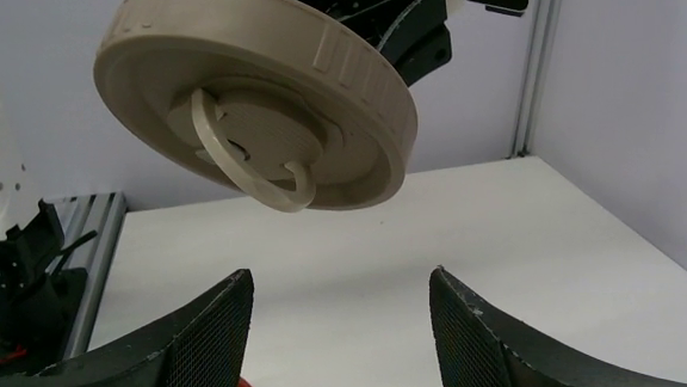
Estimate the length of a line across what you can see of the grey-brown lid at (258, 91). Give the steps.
Actual span: about 9.7 cm
Edges: (110, 26), (407, 158)
Span in the image = sqrt((407 - 110)^2 + (158 - 26)^2) = 325 px
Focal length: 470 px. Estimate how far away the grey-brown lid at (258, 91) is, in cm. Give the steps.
Depth = focal length * actual span / span in the image = 470 * 9.7 / 325 = 14.0 cm
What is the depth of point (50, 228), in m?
0.459
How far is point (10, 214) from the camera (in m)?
0.407
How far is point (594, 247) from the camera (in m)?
0.611
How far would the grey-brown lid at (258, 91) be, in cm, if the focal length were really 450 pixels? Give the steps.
Depth = focal length * actual span / span in the image = 450 * 9.7 / 325 = 13.4 cm
